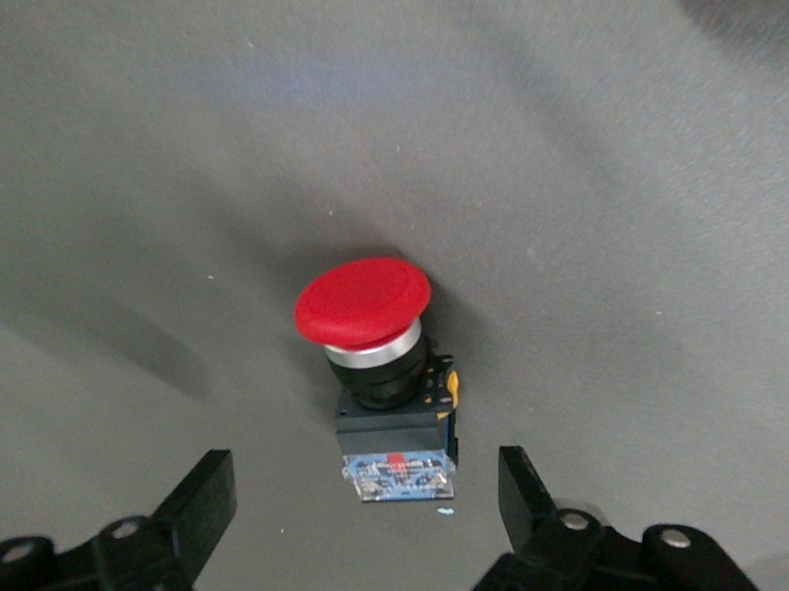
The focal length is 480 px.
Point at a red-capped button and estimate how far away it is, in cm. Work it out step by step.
Position in the image: (365, 302)
Opposite edges: (296, 326), (428, 282)
Apparent size = √((428 - 296)² + (326 - 282)²) = 139 px
Actual size ≈ 3.8 cm
Distance = focal length · actual size / apparent size = 480 · 3.8 / 139 = 13.1 cm
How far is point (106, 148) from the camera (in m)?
0.138
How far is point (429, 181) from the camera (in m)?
0.132
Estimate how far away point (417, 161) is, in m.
0.130
